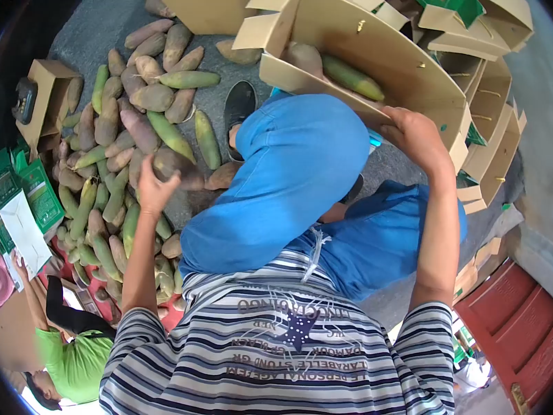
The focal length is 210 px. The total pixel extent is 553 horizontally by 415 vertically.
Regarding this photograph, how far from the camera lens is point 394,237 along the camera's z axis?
1.088 feet

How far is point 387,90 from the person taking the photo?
0.42 metres

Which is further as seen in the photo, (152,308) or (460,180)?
(460,180)

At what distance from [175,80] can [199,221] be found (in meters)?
0.39

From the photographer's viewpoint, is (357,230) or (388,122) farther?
(357,230)

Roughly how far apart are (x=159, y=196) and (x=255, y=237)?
0.791ft

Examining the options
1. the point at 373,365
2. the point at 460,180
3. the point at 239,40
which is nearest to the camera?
the point at 373,365

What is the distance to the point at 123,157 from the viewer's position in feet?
1.89

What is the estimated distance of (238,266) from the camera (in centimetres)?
32.6

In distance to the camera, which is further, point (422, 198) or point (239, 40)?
point (422, 198)

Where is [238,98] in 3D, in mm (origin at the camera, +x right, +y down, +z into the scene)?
(-109, -305, 533)

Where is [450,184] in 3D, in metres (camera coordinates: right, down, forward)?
(0.231, -0.029, 0.212)

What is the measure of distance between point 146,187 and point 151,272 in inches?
6.75

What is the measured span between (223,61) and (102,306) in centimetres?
135.5

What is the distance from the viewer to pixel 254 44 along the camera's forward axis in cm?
23.0

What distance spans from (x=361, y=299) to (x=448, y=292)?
0.652 ft

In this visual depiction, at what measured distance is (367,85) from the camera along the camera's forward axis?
1.388 feet

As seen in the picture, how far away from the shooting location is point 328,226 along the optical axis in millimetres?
428

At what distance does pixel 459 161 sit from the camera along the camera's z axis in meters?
0.29

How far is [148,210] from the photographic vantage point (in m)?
0.37

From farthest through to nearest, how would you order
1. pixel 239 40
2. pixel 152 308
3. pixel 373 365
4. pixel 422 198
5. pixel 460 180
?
pixel 460 180
pixel 152 308
pixel 422 198
pixel 239 40
pixel 373 365

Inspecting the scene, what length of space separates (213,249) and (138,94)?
0.50 meters

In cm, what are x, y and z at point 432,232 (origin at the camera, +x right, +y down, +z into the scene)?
(22.6, 3.7, 24.6)
